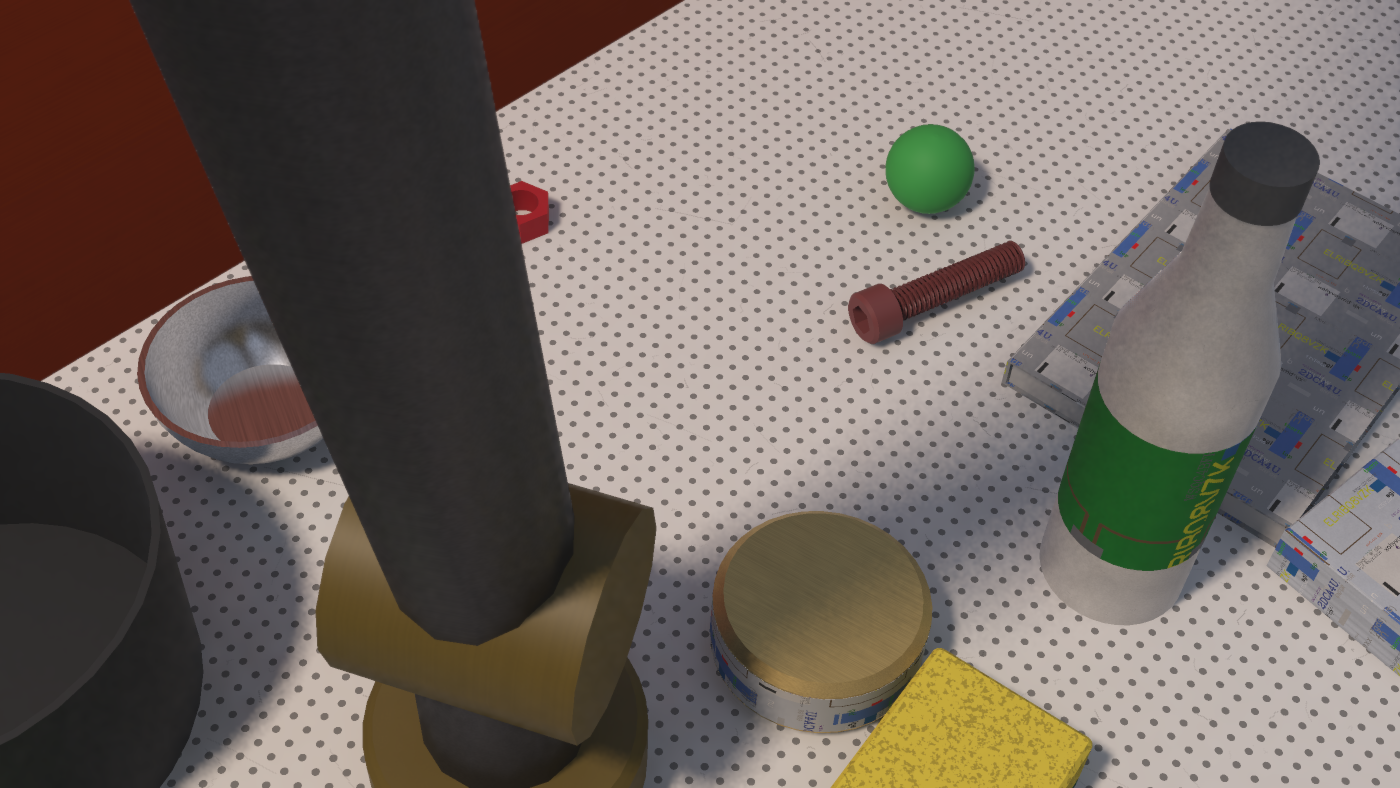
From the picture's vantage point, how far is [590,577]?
0.53 meters

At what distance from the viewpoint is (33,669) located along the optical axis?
0.67 metres

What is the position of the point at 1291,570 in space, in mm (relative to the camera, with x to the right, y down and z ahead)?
(243, 72, 717)

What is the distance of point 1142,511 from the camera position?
650 millimetres

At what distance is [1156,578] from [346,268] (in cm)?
42.7

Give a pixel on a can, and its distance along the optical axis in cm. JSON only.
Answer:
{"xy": [819, 621], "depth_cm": 66.4}

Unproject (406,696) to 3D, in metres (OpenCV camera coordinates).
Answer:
(-0.107, 0.110, 0.637)

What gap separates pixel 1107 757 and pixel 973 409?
0.17m

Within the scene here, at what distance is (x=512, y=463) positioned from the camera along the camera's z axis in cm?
44.6

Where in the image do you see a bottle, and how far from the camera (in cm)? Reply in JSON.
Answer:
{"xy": [1179, 391], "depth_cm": 60.0}

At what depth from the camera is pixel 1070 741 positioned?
2.094 ft

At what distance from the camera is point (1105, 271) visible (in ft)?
2.67

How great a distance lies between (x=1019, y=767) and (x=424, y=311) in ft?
1.14

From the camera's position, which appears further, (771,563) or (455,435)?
(771,563)

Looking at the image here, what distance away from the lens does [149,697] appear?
614mm

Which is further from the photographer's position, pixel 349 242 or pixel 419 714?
pixel 419 714

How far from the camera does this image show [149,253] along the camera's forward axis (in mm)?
1109

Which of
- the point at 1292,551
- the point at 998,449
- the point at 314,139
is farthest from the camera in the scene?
the point at 998,449

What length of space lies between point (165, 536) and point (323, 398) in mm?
241
